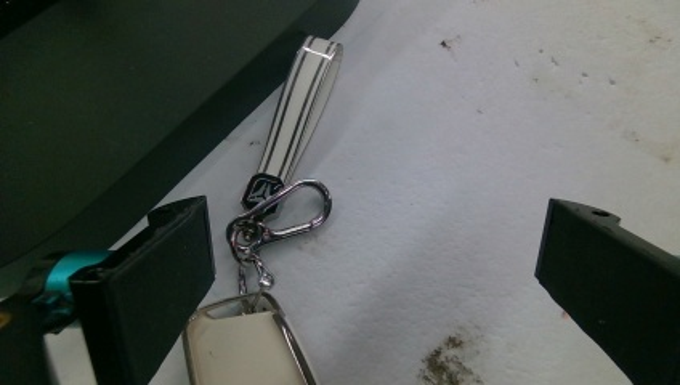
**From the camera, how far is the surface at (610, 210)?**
approximately 6.2 inches

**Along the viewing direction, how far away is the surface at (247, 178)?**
approximately 6.4 inches

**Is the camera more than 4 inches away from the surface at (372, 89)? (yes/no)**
yes

